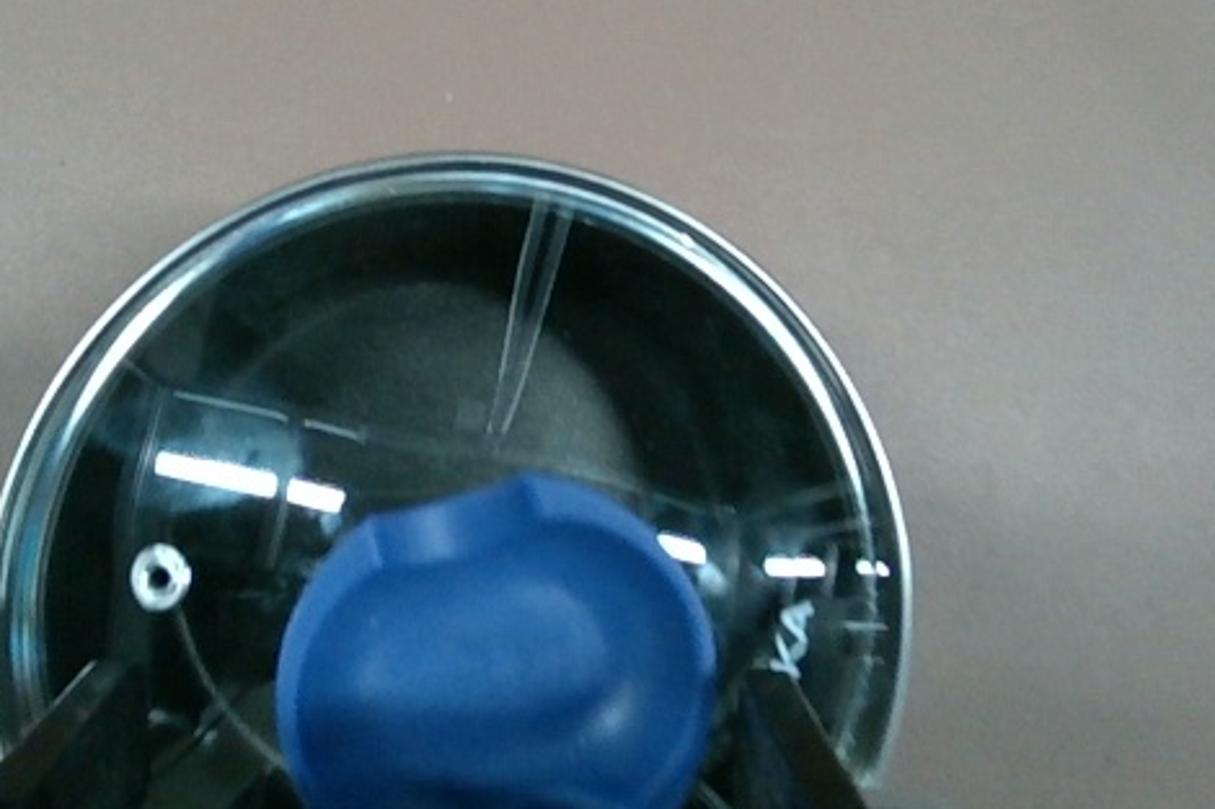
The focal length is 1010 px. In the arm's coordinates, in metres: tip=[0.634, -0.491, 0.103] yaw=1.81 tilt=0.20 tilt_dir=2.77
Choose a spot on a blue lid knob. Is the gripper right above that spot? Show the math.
Blue lid knob: pixel (500, 686)
Spot straight below the gripper: (444, 725)
Offset right in the image ≈ 0.006 m
Offset up in the image ≈ 0.013 m
Image right, in the arm's axes = (cos(yaw), sin(yaw)) = (cos(1.81), sin(1.81)) = (-0.237, 0.972)
Image up, in the arm's axes = (-sin(yaw), cos(yaw)) = (-0.972, -0.237)
Move = offset right * image right + offset up * image up = 0.006 * (-0.237, 0.972) + 0.013 * (-0.972, -0.237) = (-0.014, 0.003) m
Goal = tip + move = (0.634, -0.491) + (-0.014, 0.003) = (0.620, -0.488) m
Distance to move = sqrt((-0.014)^2 + 0.003^2) = 0.014 m
Lined up (within 0.02 m)? 0.014 < 0.02, so yes
